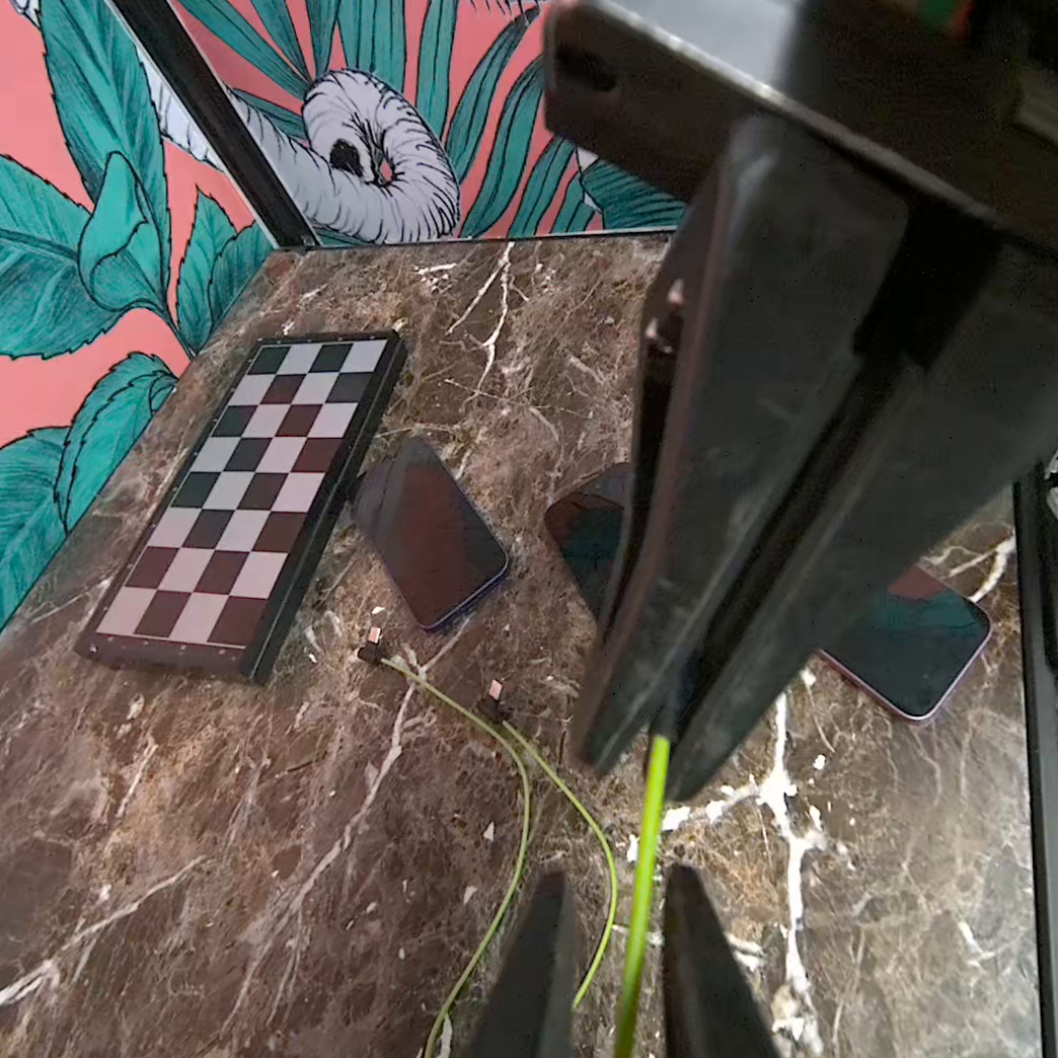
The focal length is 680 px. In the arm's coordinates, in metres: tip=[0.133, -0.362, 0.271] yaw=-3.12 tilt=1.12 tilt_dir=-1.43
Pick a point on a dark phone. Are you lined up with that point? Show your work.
Dark phone: pixel (440, 549)
Going straight down, the gripper lands at: (761, 1008)
Error right in the picture ≈ -0.182 m
Error up in the picture ≈ 0.245 m
Picture right, in the arm's axes = (cos(yaw), sin(yaw)) = (cos(-3.12), sin(-3.12)) = (-1.000, -0.022)
Picture up, in the arm's axes = (-sin(yaw), cos(yaw)) = (0.022, -1.000)
Move = error right * picture right + error up * picture up = -0.182 * (-1.000, -0.022) + 0.245 * (0.022, -1.000) = (0.187, -0.241) m
Target = tip + move = (0.133, -0.362) + (0.187, -0.241) = (0.320, -0.603) m
Length of the move = sqrt(0.187^2 + (-0.241)^2) = 0.305 m
Lined up (within 0.02 m)? 0.305 >= 0.02, so no
